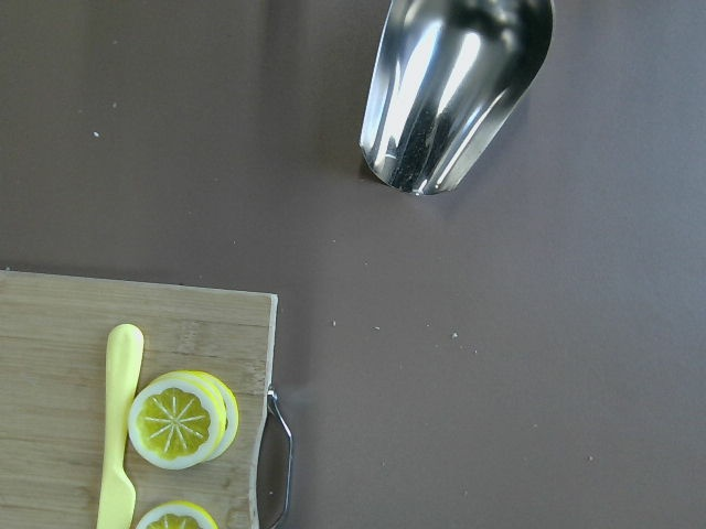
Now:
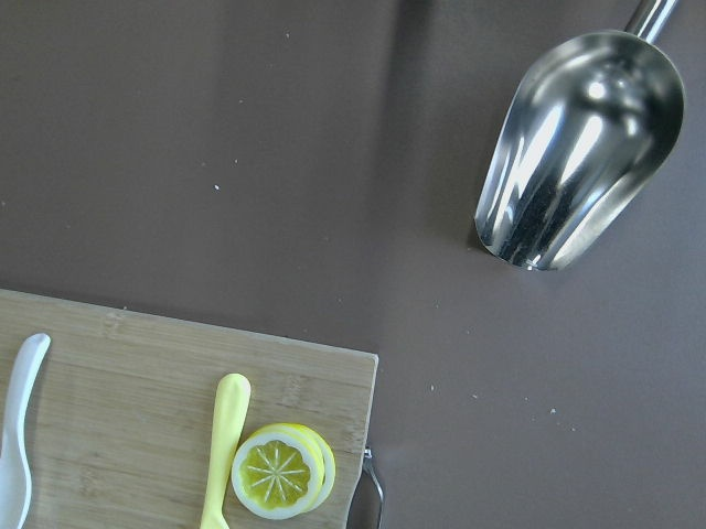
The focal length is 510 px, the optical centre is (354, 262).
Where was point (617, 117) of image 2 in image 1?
[494, 34]
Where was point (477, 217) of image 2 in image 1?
[362, 147]
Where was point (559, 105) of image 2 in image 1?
[435, 24]
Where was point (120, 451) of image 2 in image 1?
[11, 417]
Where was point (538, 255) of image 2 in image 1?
[425, 180]
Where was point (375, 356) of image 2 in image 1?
[273, 295]
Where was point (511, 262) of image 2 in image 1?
[402, 190]
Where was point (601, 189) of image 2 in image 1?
[481, 107]
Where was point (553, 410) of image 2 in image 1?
[455, 334]
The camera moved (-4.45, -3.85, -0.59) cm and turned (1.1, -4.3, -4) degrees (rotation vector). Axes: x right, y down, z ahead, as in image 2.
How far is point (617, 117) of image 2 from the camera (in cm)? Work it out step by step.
Match in image 1: (494, 34)
Lens distortion: small
Corrected for the turn = (494, 34) rotated by (-1.1, 4.3, 4) degrees = (550, 52)
Shift in x = 550 - 617 = -67 px
Pixels from centre = 550 - 354 = 196 px
Depth = (focal length * move right - pixels from centre * move ahead) / shift = (510 * (-4.45) - 196 * (-0.59)) / (-67) = (-2269.5 - (-115.64)) / (-67) = -2153.86 / (-67) = 32.1 cm
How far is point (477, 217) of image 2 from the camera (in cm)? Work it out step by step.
Match in image 1: (362, 147)
Lens distortion: small
Corrected for the turn = (362, 147) rotated by (-1.1, 4.3, 4) degrees = (408, 159)
Shift in x = 408 - 477 = -69 px
Pixels from centre = 408 - 354 = 54 px
Depth = (focal length * move right - pixels from centre * move ahead) / shift = (510 * (-4.45) - 54 * (-0.59)) / (-69) = (-2269.5 - (-31.86)) / (-69) = -2237.64 / (-69) = 32.4 cm
